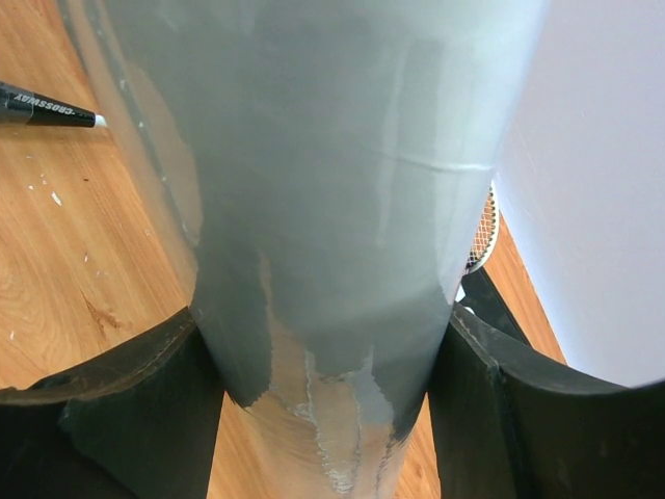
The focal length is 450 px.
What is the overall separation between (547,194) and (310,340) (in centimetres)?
58.2

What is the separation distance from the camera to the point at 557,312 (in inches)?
24.95

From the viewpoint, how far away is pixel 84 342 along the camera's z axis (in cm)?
24.6

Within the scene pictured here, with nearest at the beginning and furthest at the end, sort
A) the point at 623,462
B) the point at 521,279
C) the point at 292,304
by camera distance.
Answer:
the point at 623,462
the point at 292,304
the point at 521,279

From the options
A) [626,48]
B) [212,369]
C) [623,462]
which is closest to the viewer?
[623,462]

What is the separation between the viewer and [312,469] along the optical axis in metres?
0.124

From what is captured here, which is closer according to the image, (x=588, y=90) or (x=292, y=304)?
(x=292, y=304)

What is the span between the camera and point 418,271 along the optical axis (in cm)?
7.7

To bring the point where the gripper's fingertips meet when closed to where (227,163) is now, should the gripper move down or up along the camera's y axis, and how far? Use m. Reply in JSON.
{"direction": "up", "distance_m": 0.029}

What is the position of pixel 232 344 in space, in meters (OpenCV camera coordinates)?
(-0.020, 0.019, 0.090)

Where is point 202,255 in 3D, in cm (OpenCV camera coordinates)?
(-2.2, 0.1, 7.4)

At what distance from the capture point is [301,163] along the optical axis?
5.8 cm

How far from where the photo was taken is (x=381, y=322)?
82 millimetres

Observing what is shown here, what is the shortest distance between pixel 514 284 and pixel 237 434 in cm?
42.5

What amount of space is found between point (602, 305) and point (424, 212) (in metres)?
0.633

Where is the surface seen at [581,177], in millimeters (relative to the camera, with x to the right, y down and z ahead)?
(306, -89, 550)

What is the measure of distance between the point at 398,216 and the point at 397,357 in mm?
38

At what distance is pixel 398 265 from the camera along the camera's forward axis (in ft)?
0.241

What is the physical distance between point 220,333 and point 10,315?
0.199 m

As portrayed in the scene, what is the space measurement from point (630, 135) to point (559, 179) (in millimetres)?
89

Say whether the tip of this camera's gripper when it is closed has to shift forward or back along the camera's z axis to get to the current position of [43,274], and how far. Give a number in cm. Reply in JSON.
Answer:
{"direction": "forward", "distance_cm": 9.0}

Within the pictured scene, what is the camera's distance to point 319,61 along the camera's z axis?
0.050 m

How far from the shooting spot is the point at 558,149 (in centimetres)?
55.4

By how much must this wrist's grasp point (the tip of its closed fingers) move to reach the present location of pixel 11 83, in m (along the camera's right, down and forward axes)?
(-0.176, -0.113, 0.101)

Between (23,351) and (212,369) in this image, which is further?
(23,351)

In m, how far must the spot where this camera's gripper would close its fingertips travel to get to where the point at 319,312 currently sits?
0.073

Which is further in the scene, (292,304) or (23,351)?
(23,351)
